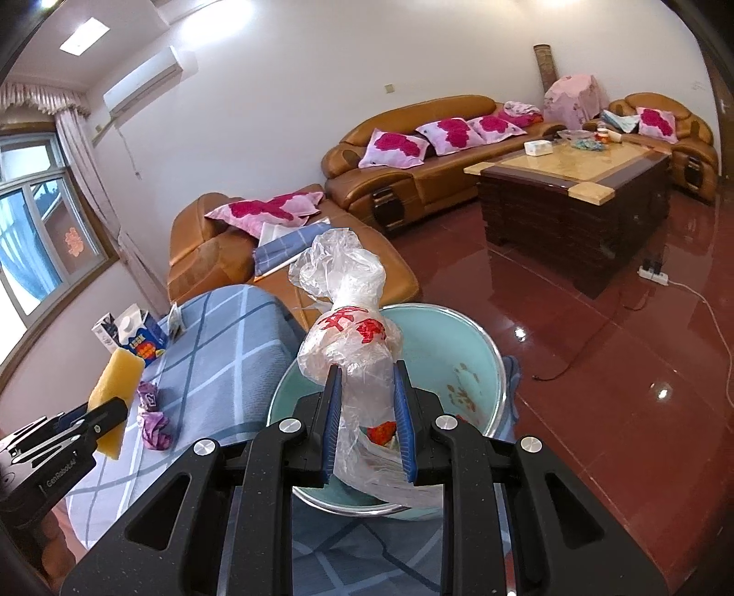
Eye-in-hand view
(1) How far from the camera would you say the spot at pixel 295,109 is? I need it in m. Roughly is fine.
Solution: Its depth is about 2.1m.
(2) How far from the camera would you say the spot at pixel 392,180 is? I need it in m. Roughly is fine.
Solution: Its depth is about 1.8m.
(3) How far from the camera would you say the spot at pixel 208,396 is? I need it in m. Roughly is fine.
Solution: Its depth is about 0.3m.
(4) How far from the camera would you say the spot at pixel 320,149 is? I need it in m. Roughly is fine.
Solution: Its depth is about 2.4m.
